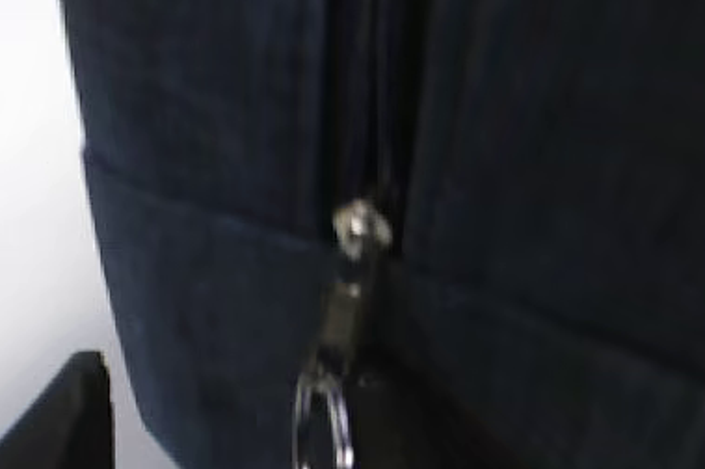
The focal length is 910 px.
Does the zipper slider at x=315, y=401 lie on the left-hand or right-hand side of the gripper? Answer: right
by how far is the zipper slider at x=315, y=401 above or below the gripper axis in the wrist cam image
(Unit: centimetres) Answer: up by 0.3
